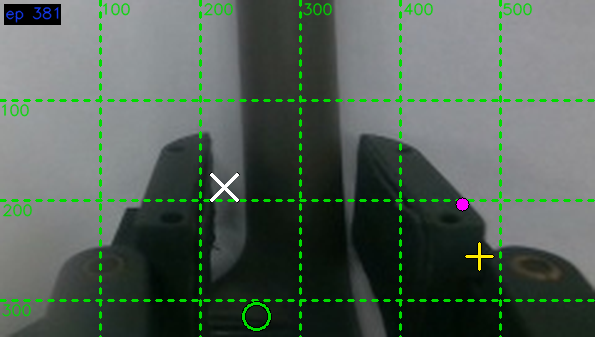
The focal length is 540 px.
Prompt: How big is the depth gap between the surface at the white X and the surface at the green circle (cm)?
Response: 2.8

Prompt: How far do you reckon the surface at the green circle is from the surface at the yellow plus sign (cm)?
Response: 3.5

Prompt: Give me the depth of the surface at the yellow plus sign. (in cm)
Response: 7.2

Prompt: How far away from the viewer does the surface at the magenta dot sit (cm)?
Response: 7.6

